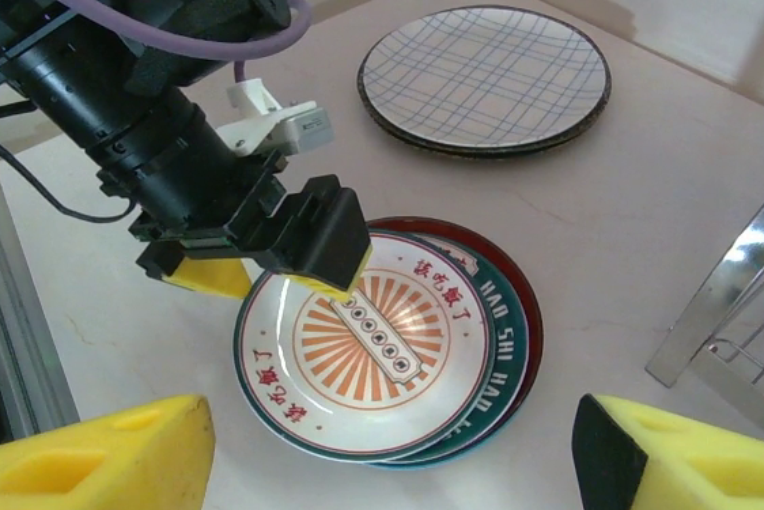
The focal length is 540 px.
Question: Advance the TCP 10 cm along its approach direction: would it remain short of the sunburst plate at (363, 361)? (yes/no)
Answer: Yes.

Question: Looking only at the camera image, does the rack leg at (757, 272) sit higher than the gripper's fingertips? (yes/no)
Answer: Yes.

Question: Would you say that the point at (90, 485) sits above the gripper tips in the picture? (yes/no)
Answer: No.

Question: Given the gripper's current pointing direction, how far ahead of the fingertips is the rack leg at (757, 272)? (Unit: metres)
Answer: Looks like 0.173 m.

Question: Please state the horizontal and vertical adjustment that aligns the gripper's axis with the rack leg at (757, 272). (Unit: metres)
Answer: The gripper should go 0.192 m to the right and 0.073 m down.

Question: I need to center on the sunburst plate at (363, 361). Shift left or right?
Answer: Pretty sure it's left.

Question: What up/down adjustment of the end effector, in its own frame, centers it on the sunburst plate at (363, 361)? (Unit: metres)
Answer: The gripper should go 0.176 m down.

